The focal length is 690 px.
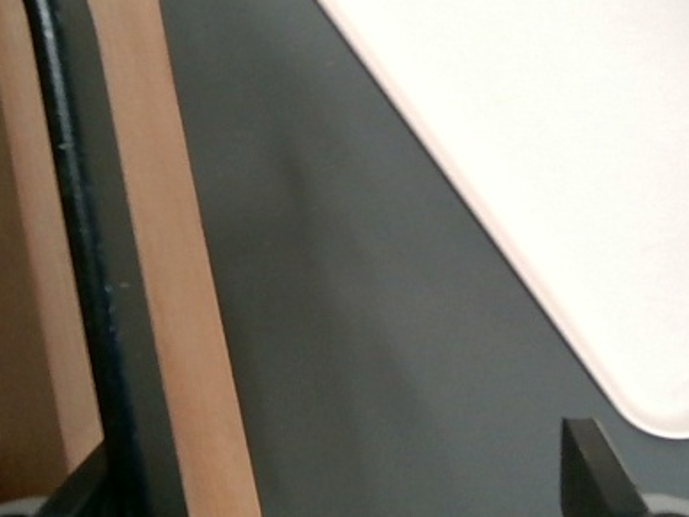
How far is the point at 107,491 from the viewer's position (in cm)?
12.6

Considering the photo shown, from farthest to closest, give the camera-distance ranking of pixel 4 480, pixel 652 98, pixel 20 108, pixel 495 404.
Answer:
pixel 495 404
pixel 652 98
pixel 20 108
pixel 4 480

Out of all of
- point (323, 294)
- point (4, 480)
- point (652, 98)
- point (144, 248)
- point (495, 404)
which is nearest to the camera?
point (4, 480)

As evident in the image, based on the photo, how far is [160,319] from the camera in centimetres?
20.0

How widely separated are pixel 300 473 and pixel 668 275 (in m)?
0.232

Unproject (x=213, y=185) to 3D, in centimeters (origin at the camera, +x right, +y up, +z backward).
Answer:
(-7.6, 4.4, -40.6)

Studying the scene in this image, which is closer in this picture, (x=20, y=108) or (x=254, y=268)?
(x=20, y=108)

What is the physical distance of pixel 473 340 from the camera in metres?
0.368

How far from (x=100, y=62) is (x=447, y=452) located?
30.1 cm

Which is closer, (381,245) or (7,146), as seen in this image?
(7,146)

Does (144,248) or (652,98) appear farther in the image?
(652,98)

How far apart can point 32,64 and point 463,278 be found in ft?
0.809

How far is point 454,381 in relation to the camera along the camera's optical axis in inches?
14.72

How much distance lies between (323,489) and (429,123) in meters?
0.216

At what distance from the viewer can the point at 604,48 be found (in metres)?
0.330

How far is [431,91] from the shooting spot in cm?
35.9

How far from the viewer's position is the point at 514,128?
0.348 metres

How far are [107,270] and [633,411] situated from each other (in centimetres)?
30.0

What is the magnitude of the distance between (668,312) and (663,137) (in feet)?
0.290

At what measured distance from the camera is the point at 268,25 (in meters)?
0.384

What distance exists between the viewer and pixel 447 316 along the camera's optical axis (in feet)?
1.218

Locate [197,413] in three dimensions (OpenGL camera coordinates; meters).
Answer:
(-0.042, -0.045, -0.208)

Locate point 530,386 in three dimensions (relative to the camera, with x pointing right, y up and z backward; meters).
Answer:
(0.099, -0.068, -0.361)
